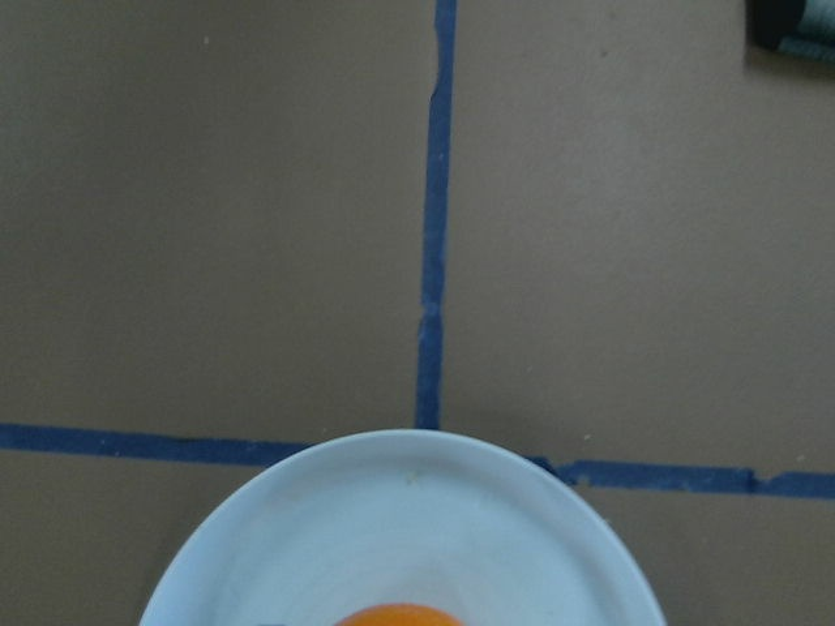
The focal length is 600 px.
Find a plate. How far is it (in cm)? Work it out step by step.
Position in the image: (441, 521)
Edges: (403, 431), (403, 601)
Apparent size = 601 - 431 = 170 px
Physical size: about 6.3 cm
Depth = focal length * physical size / apparent size = 600 * 6.3 / 170 = 22.2 cm
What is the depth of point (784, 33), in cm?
26.9
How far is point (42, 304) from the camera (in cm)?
25.2
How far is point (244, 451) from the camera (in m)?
0.24
